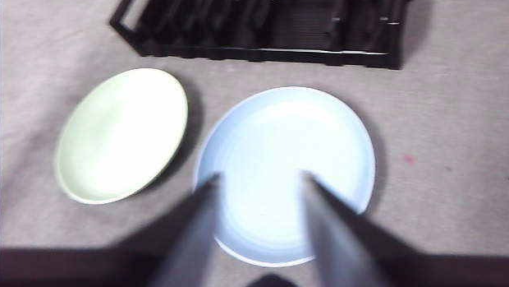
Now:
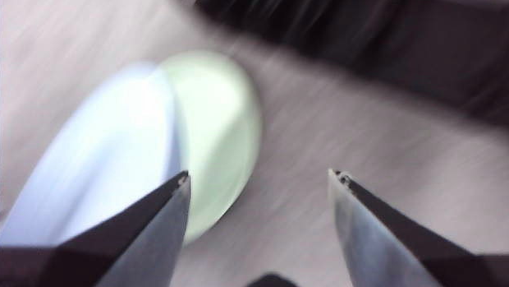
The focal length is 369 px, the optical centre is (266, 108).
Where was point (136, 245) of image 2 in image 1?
on the gripper
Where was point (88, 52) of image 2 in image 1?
[36, 97]
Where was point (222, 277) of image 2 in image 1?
hidden
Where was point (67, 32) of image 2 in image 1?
[16, 87]
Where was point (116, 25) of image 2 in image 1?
[62, 72]
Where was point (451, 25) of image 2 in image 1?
[307, 14]
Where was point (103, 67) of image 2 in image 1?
[50, 104]
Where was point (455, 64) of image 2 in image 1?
[313, 34]
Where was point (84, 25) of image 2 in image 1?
[32, 78]
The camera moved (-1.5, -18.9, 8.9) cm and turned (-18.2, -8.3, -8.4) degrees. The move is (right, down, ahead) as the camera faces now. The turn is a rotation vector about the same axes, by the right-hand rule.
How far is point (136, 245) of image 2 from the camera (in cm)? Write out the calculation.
Same point in image 1: it moves with the camera, so can't triangulate
Estimated depth ≈ 8.4 cm
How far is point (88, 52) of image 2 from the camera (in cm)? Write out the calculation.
Same point in image 1: (36, 97)
Lens distortion: small
Without the rotation = (36, 97) rotated by (18.2, 8.3, 8.4) degrees = (103, -50)
Disparity in y = -50 - 52 = -102 px
Pixels from centre = -50 - 108 = -158 px
Depth = (focal length * move down - pixels from centre * move ahead) / disparity = (369 * (-18.9) - (-158) * 8.9) / (-102) = (-6974.1 - (-1406.2)) / (-102) = -5567.9 / (-102) = 54.6 cm
